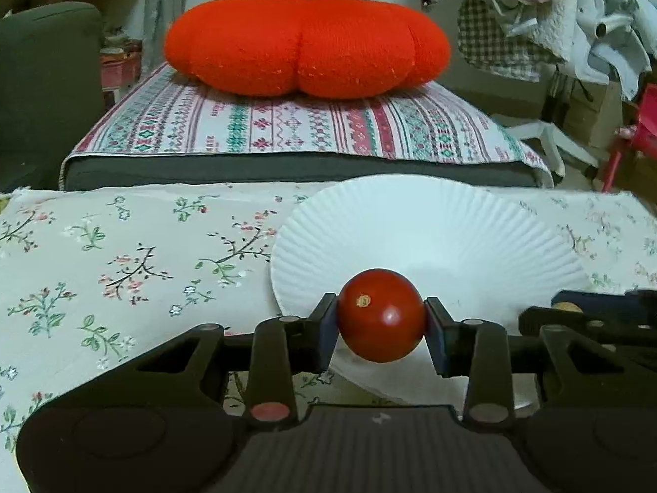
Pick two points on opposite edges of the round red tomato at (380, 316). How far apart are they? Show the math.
Real size ≈ 3.6 cm
Edge pixels: (375, 269), (386, 362)
Size in pixels = √((386 − 375)² + (362 − 269)²) = 94 px
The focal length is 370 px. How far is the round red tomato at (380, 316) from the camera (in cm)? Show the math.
Depth = focal length × real size ÷ size in pixels = 370 × 3.6 ÷ 94 = 14.2 cm
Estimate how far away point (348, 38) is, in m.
0.332
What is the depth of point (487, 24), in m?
1.045
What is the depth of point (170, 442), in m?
0.047
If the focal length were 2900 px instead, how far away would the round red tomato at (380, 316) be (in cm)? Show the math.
Depth = focal length × real size ÷ size in pixels = 2900 × 3.6 ÷ 94 = 111.1 cm
